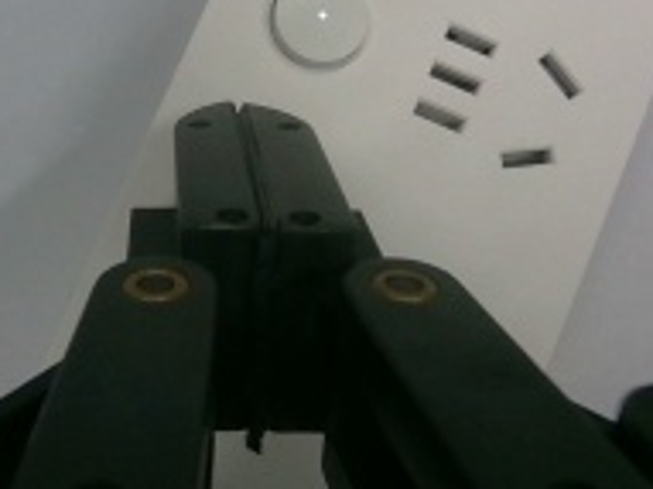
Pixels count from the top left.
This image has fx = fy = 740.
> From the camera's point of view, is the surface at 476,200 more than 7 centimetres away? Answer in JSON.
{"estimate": true}
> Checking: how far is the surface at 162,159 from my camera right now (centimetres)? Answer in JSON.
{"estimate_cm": 9.8}
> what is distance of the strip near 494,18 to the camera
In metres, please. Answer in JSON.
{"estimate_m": 0.117}
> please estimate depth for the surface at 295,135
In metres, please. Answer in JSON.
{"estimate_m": 0.097}
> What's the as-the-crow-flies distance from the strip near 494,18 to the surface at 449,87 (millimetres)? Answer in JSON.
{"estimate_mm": 13}
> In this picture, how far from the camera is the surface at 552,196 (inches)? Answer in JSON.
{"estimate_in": 4.6}
